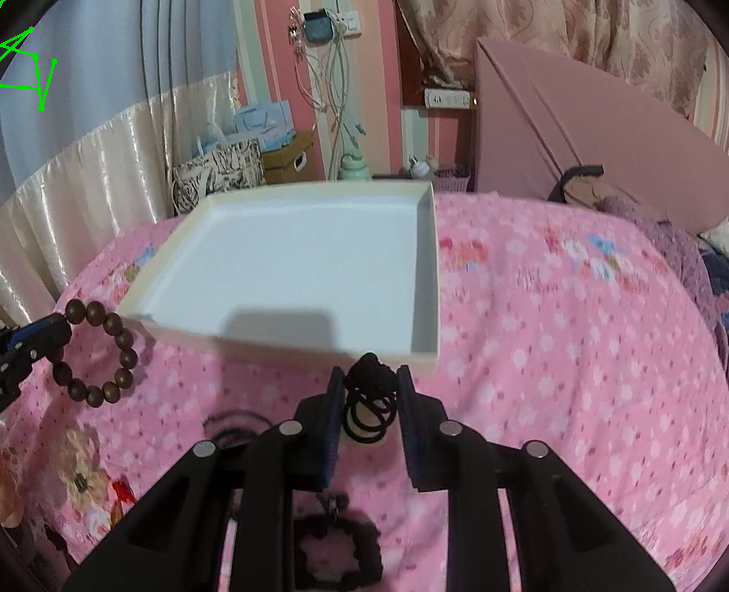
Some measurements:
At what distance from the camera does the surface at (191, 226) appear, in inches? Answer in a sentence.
That's 13.8 inches.
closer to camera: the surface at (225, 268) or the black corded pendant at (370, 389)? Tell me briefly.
The black corded pendant at (370, 389), it seems.
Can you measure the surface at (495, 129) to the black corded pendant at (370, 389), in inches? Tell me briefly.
Around 34.4 inches, point to point.
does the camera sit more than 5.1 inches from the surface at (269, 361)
yes
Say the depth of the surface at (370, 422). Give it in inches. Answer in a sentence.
It's roughly 4.3 inches from the lens.
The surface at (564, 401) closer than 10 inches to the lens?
yes
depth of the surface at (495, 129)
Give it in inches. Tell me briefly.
Around 27.1 inches.
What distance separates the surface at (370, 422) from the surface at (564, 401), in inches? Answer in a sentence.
My estimate is 6.2 inches.
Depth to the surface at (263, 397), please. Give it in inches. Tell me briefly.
Looks like 7.9 inches.
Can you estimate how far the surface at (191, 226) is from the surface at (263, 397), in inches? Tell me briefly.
Around 11.4 inches.
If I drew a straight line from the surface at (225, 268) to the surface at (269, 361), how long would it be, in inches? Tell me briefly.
6.0 inches
